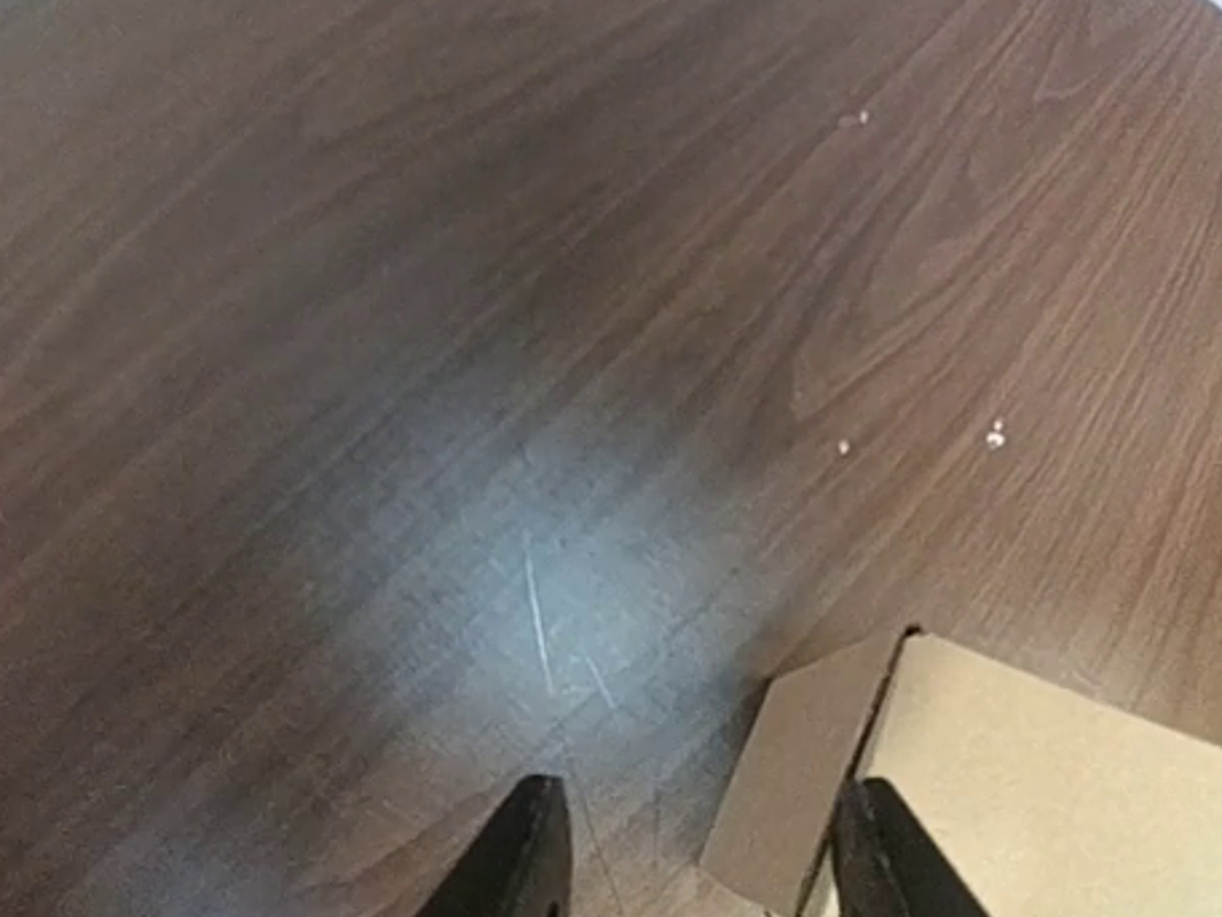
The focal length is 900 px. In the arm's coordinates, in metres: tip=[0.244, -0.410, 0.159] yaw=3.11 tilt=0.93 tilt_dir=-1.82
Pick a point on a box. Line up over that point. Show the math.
Box: pixel (1116, 840)
Going straight down, the gripper lands at: (552, 794)
Error right in the picture ≈ 0.085 m
Error up in the picture ≈ -0.012 m
Picture right, in the arm's axes = (cos(yaw), sin(yaw)) = (cos(3.11), sin(3.11)) = (-1.000, 0.032)
Picture up, in the arm's axes = (-sin(yaw), cos(yaw)) = (-0.032, -1.000)
Move = error right × picture right + error up × picture up = 0.085 × (-1.000, 0.032) + (-0.012) × (-0.032, -1.000) = (-0.085, 0.015) m
Goal = tip + move = (0.244, -0.410) + (-0.085, 0.015) = (0.159, -0.395) m
Distance to move = √((-0.085)² + 0.015²) = 0.086 m
Already lined up (within 0.02 m)? 0.086 ≥ 0.02, so no
